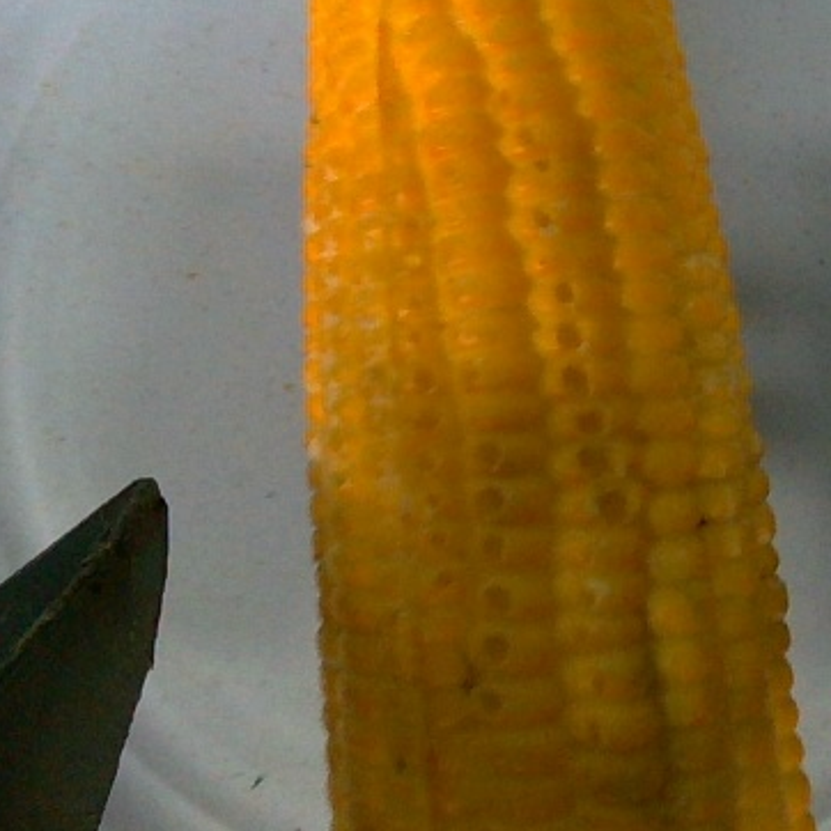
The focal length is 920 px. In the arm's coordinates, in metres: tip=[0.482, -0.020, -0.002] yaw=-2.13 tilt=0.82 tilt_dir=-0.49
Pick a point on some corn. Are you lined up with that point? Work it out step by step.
Corn: at (524, 306)
Going straight down, the gripper lands at: (538, 500)
Error right in the image ≈ -0.001 m
Error up in the image ≈ 0.015 m
Image right, in the arm's axes = (cos(yaw), sin(yaw)) = (cos(-2.13), sin(-2.13)) = (-0.531, -0.848)
Image up, in the arm's axes = (-sin(yaw), cos(yaw)) = (0.848, -0.531)
Move = error right × image right + error up × image up = -0.001 × (-0.531, -0.848) + 0.015 × (0.848, -0.531) = (0.013, -0.007) m
New position = tip + move = (0.482, -0.020) + (0.013, -0.007) = (0.495, -0.027) m
Length of the move = √(0.013² + (-0.007)²) = 0.015 m
Lined up (within 0.02 m)? 0.015 < 0.02, so yes
